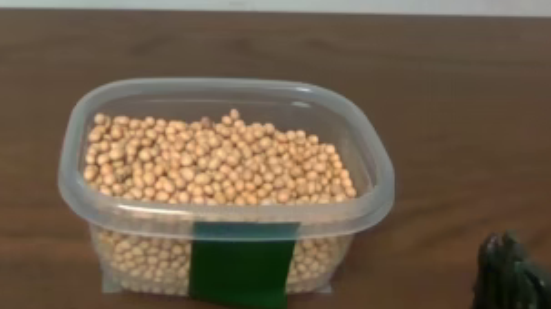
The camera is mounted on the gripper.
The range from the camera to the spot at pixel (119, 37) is 21 inches.
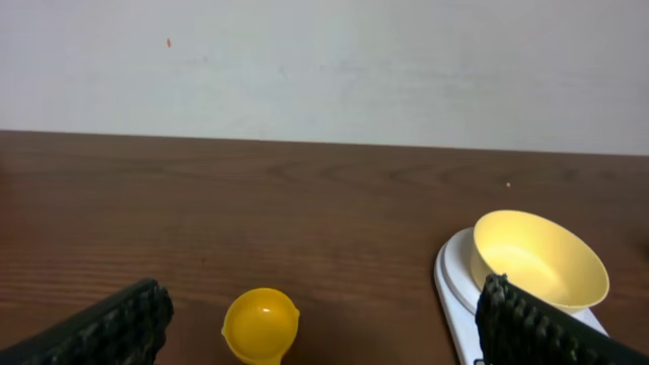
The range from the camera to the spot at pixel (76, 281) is 14 inches.
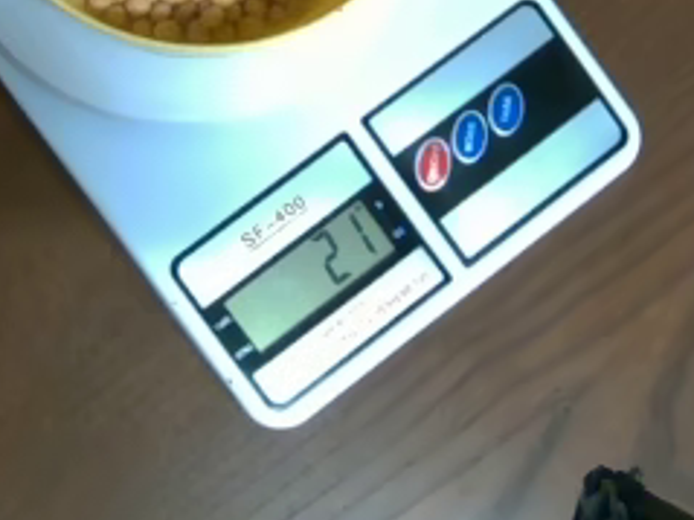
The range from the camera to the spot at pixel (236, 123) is 11 inches.
